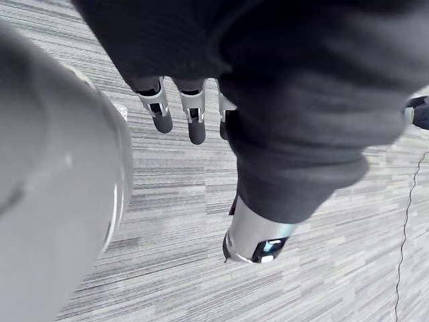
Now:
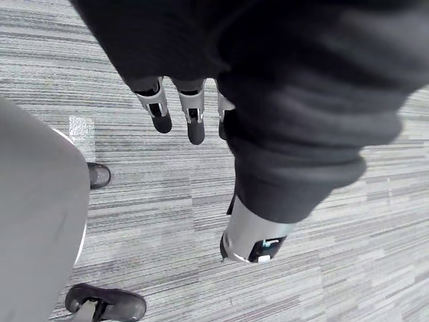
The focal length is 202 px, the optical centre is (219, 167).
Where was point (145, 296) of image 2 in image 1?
[164, 269]
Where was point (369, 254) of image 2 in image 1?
[334, 240]
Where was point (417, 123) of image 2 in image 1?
hidden
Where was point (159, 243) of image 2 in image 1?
[176, 223]
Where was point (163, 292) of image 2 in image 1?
[178, 266]
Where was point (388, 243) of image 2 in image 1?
[348, 231]
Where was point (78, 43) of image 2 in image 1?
hidden
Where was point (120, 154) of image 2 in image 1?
[149, 141]
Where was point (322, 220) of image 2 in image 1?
hidden
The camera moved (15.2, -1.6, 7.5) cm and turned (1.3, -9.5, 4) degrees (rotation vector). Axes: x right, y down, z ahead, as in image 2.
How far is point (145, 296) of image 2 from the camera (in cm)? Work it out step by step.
In image 1: (164, 269)
Lens distortion: small
With the camera's turn undone = (164, 269) rotated by (-1.3, 9.5, -4) degrees = (205, 274)
Shift in x = 205 - 145 = 60 px
Pixels from centre = 205 - 219 = -14 px
Depth = (focal length * move right - pixels from centre * move ahead) / shift = (202 * 15.2 - (-14) * 7.5) / 60 = (3070.4 - (-105)) / 60 = 3175.4 / 60 = 52.9 cm
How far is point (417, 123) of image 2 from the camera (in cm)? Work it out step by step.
In image 1: hidden, so can't triangulate
Depth: about 102.4 cm
